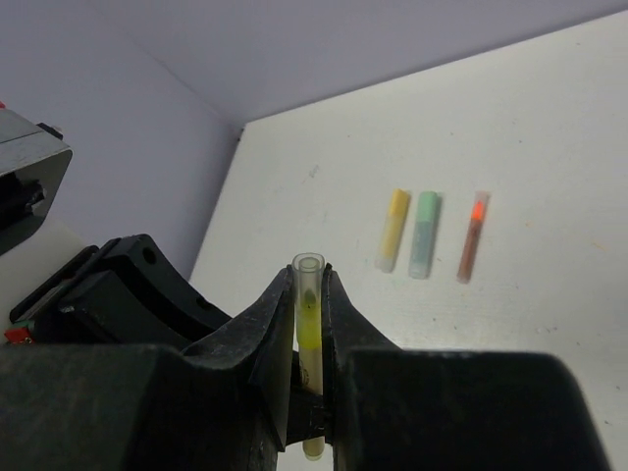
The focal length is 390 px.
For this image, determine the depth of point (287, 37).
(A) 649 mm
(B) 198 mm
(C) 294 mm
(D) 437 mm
A
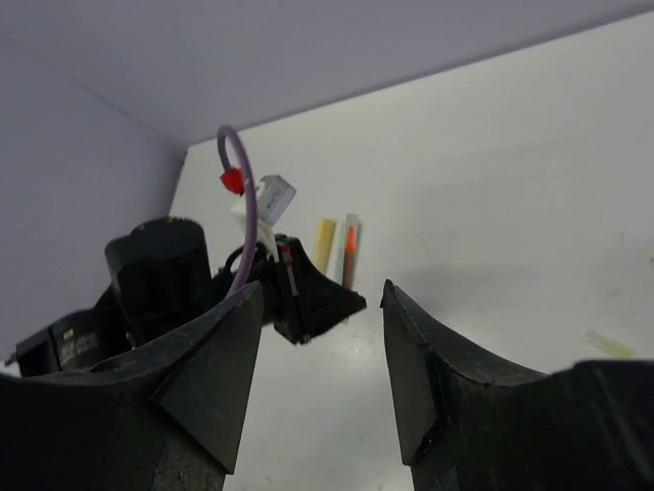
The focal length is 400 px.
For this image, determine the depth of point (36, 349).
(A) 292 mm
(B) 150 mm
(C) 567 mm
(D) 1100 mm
A
